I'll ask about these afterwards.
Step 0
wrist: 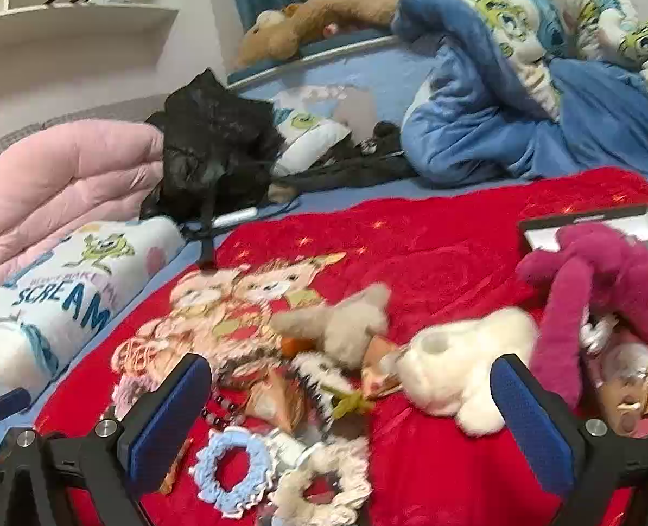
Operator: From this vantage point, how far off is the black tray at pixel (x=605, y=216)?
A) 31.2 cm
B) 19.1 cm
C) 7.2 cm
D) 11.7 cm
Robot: A
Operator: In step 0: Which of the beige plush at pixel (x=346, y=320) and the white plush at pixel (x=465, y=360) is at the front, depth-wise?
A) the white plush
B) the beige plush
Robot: A
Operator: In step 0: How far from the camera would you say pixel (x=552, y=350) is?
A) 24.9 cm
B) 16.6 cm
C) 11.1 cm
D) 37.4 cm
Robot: B
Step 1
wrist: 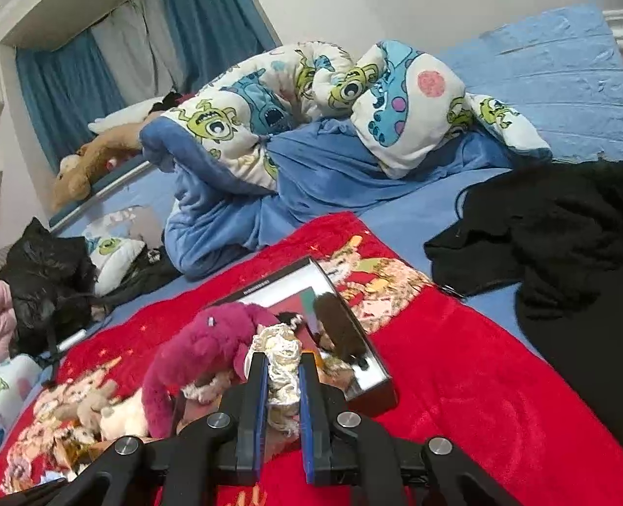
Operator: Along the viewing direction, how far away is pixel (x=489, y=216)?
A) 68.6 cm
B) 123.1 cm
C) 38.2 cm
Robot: C
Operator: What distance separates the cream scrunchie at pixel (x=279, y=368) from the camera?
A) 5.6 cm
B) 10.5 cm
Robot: B
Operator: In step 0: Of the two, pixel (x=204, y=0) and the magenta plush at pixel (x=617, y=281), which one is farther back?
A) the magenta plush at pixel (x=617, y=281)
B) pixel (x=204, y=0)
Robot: B
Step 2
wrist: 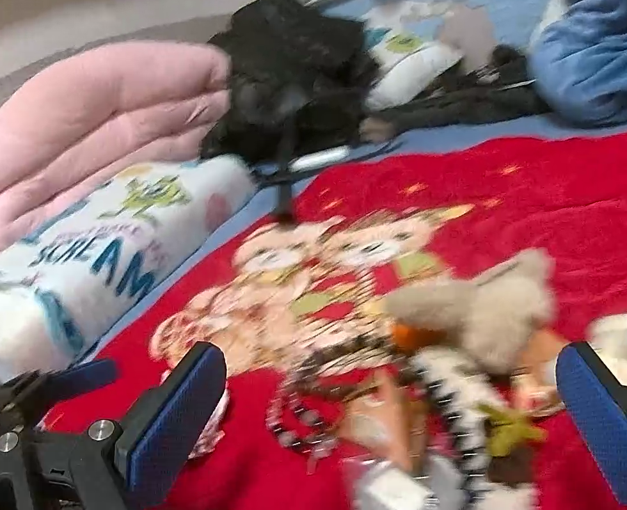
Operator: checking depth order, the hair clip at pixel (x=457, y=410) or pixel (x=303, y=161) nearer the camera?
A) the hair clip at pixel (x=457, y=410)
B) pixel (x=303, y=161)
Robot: A
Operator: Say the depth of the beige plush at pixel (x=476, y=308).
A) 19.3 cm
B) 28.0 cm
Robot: A
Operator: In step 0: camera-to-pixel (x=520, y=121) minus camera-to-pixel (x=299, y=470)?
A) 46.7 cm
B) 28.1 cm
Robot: A
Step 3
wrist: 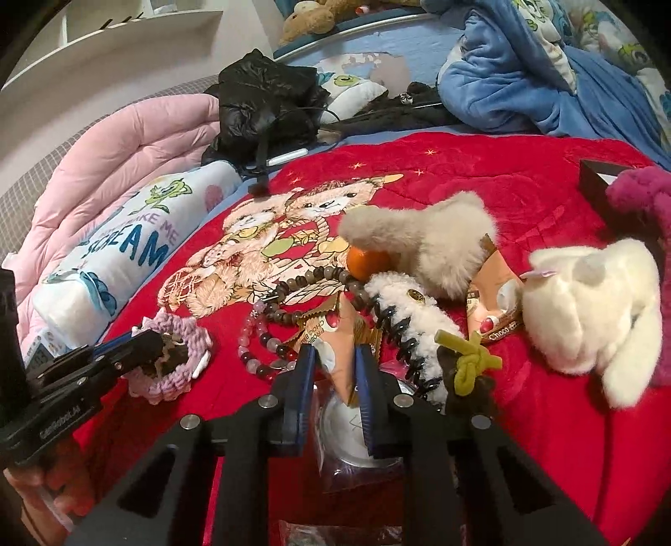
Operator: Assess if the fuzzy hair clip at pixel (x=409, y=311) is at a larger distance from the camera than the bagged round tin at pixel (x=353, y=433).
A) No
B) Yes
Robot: B
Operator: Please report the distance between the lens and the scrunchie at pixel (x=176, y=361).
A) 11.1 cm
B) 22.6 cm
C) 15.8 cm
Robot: C
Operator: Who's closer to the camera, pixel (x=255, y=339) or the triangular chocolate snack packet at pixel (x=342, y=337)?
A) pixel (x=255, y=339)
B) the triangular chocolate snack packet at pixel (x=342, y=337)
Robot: B
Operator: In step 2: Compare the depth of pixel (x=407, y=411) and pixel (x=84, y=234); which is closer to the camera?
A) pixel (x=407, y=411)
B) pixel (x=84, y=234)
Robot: A
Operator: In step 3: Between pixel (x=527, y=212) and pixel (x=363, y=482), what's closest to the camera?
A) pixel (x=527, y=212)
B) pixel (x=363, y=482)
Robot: B
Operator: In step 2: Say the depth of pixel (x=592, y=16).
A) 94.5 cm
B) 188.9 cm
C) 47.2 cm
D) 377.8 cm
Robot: C
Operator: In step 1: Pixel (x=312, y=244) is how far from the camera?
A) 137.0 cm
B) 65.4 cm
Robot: B
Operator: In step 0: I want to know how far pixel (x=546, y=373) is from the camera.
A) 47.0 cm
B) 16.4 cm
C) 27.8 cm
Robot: B
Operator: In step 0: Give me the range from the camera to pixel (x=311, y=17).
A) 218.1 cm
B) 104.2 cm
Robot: B
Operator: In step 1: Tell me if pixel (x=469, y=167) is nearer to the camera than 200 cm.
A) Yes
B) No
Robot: A
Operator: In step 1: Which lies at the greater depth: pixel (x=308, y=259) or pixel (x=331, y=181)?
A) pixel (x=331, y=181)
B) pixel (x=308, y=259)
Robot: A
